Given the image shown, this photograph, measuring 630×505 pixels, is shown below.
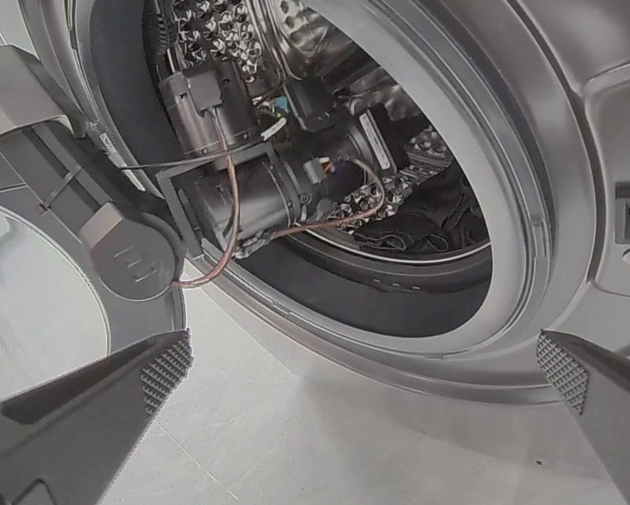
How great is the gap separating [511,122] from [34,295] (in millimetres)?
410

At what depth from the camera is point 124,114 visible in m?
0.266

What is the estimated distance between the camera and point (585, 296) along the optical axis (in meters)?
0.132

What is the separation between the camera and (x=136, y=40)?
228 millimetres

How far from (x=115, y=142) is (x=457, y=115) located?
0.981 feet

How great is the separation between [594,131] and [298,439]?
648 mm

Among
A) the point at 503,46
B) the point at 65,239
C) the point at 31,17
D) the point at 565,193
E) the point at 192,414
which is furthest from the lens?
the point at 192,414

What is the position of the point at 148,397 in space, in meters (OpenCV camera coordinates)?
(-0.042, 0.038, 0.093)

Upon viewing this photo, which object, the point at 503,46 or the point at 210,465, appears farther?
the point at 210,465

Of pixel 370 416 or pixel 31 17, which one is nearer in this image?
pixel 31 17

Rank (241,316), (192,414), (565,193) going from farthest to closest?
(192,414), (241,316), (565,193)

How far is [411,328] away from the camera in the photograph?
0.268 metres

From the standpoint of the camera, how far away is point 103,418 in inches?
2.97

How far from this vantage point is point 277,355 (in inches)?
24.96

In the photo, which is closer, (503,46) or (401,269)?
(503,46)

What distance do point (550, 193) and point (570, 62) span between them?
46 millimetres

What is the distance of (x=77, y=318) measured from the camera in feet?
1.197

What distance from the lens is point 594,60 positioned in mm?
64

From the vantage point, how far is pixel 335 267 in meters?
0.360

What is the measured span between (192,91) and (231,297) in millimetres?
275

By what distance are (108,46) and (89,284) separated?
9.76 inches

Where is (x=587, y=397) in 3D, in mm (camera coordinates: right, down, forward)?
(65, 40, 79)

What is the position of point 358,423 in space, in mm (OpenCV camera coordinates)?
(63, 273, 589)
